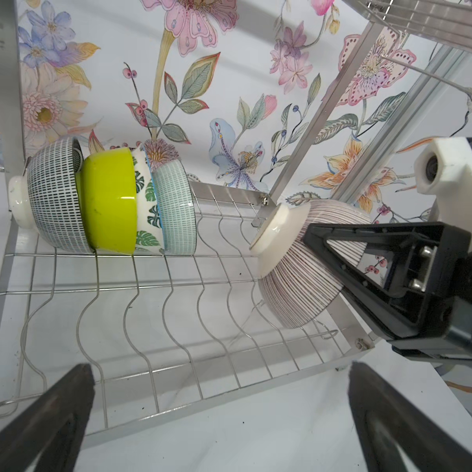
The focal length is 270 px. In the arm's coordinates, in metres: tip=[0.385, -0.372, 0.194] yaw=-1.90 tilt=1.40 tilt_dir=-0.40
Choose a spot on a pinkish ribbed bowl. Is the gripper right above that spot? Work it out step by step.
Pinkish ribbed bowl: at (293, 294)
Spot straight below the gripper: below the image
Gap right in the image: about 0.068 m
Gap up in the image: about 0.079 m
Image right, in the arm's axes = (cos(yaw), sin(yaw)) = (cos(-1.90), sin(-1.90)) = (-0.323, -0.946)
Image up, in the arm's axes = (-sin(yaw), cos(yaw)) = (0.946, -0.323)
Move = gap right * image right + gap up * image up = 0.068 * (-0.323, -0.946) + 0.079 * (0.946, -0.323) = (0.053, -0.090) m
Target = tip + move = (0.385, -0.372) + (0.053, -0.090) = (0.438, -0.462) m
Distance to move = sqrt(0.053^2 + (-0.090)^2) = 0.104 m
Lined up (within 0.02 m)? 0.104 >= 0.02, so no
